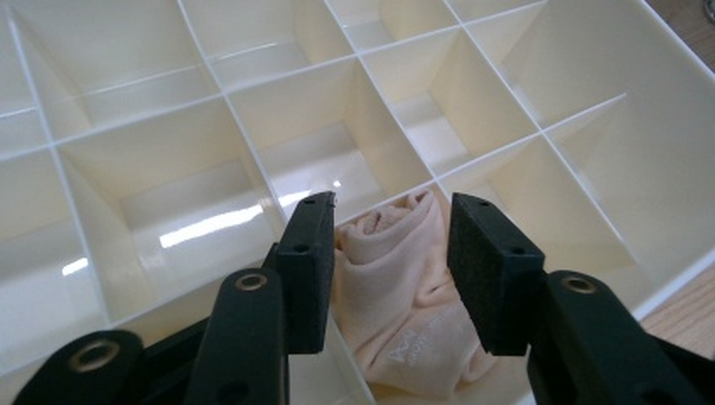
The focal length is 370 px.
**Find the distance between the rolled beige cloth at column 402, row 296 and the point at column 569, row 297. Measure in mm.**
64 millimeters.

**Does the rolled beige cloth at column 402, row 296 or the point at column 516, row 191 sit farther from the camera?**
The point at column 516, row 191.

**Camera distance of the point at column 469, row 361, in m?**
0.114 meters.

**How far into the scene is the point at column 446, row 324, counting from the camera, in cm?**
11.7 centimeters.

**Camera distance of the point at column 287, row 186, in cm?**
17.7 centimeters.

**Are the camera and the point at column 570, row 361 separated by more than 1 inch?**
Yes.

